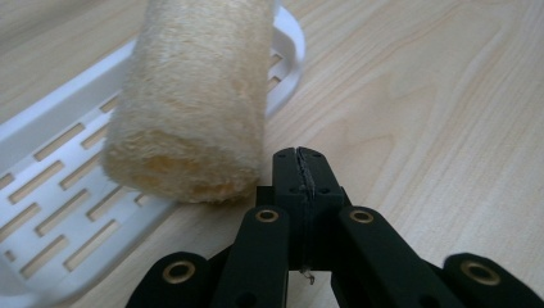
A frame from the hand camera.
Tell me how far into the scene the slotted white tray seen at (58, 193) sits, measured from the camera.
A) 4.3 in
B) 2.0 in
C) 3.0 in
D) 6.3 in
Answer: A
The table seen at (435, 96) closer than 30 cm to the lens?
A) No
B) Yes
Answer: B
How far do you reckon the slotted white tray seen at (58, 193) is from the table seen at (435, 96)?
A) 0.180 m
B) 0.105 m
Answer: A
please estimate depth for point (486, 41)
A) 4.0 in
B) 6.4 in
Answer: B
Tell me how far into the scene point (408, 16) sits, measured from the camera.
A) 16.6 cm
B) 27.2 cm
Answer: A
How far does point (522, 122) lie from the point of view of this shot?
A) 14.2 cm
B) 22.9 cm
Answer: A
